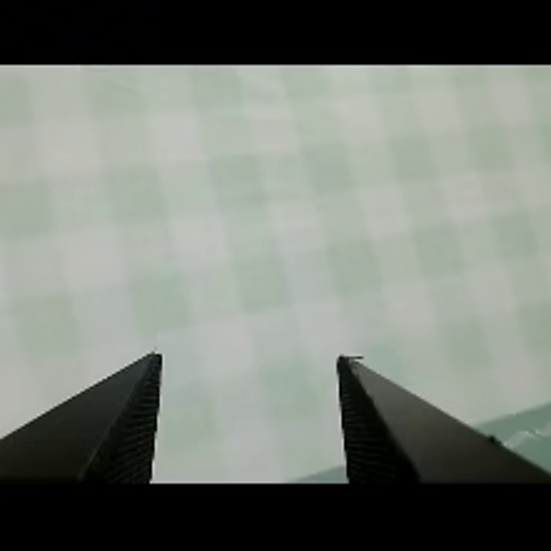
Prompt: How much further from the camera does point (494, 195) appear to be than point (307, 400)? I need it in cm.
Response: The gap is 8.2cm.

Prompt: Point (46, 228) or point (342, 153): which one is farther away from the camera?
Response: Point (342, 153), it's more distant.

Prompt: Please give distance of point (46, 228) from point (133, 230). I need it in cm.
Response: About 5.9cm, straight-line.

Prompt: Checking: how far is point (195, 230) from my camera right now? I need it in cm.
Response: Approximately 43.6cm.

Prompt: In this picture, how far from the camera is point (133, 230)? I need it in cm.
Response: About 42.2cm.

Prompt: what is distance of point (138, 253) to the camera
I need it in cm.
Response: Somewhere near 42.1cm.

